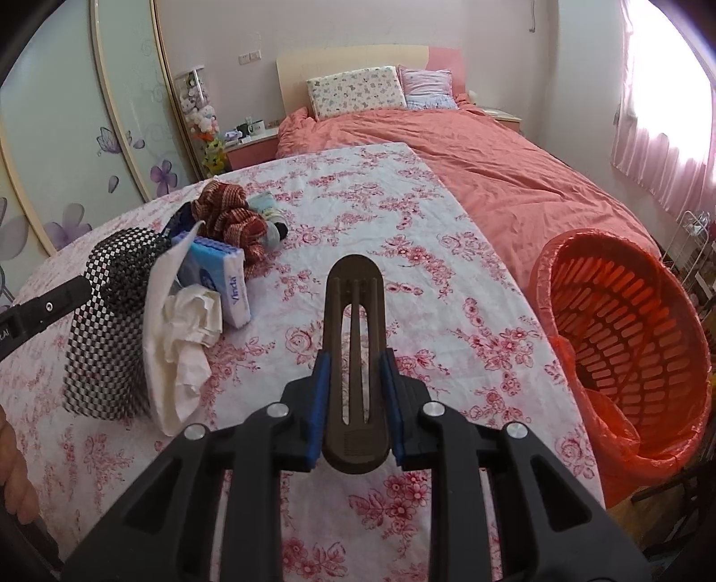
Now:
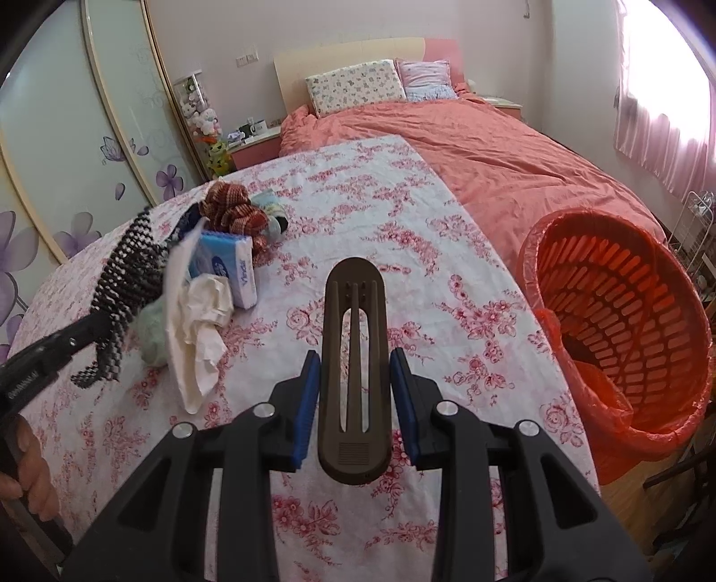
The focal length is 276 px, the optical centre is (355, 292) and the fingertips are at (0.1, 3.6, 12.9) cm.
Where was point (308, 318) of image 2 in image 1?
[309, 341]
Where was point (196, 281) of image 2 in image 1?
[183, 295]
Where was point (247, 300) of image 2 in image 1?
[239, 319]
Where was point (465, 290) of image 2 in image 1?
[481, 315]
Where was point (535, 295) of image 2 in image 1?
[549, 322]
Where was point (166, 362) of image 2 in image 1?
[145, 381]
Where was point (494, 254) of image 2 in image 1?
[509, 277]
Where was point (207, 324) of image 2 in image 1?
[191, 344]
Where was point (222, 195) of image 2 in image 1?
[217, 196]
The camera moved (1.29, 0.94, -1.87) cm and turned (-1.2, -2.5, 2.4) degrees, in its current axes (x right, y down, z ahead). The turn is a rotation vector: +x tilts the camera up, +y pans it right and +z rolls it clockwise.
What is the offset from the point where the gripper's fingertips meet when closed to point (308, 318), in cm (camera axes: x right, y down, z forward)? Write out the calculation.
Same point in image 1: (309, 341)
Lens distortion: small
Without the rotation = (309, 341) rotated by (1.2, 2.5, -2.4) degrees = (323, 336)
Shift in y = 336 - 318 = 18 px
Pixels from centre = 336 - 292 = 44 px
Depth = (focal length * move down - pixels from centre * move ahead) / shift = (276 * 0.94 - 44 * (-1.87)) / 18 = (259.44 - (-82.28)) / 18 = 341.72 / 18 = 19.0 cm
Right of the camera = (x - centre x) * depth / focal length = (308 - 355) * 19.0 / 276 = -3.2 cm
Down from the camera = (y - centre y) * depth / focal length = (318 - 292) * 19.0 / 276 = 1.8 cm
From the fingertips = (right, down, depth) - fingertips = (-3.2, 1.8, 19.0) - (0.1, 3.6, 12.9) = (-3.3, -1.8, 6.1) cm
Between the fingers? no
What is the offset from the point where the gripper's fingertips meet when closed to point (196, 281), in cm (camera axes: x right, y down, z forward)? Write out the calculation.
Same point in image 1: (183, 295)
Lens distortion: too large to triangulate
Depth by eye ~ 16.3 cm
Right of the camera ~ -10.7 cm
Down from the camera ~ -0.7 cm
From the fingertips = (right, down, depth) - fingertips = (-10.7, -0.7, 16.3) - (0.1, 3.6, 12.9) = (-10.8, -4.3, 3.4) cm
Between the fingers? no
